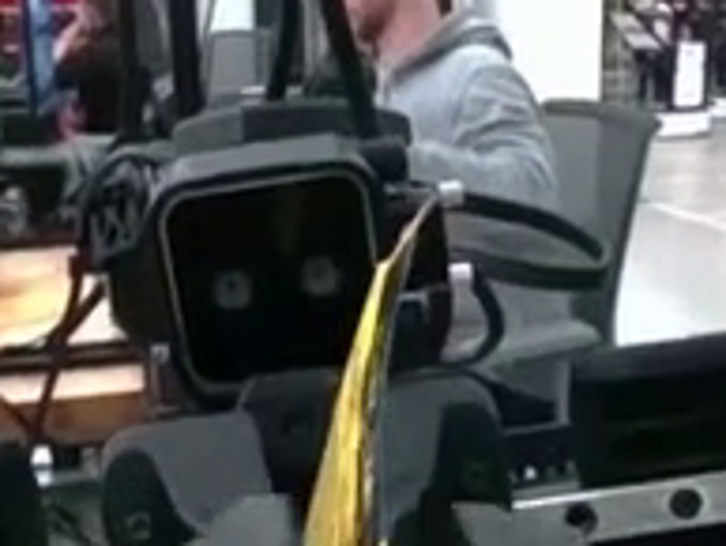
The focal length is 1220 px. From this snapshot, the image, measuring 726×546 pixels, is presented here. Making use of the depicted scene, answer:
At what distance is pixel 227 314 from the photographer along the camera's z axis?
0.26 meters

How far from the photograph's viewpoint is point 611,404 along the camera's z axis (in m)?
0.25

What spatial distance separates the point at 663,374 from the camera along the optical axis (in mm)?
249

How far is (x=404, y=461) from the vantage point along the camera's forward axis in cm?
20.9

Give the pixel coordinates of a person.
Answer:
[430, 24]

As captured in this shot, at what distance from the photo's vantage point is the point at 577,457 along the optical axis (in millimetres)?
246

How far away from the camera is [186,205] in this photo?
253 mm

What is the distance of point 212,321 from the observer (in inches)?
10.22
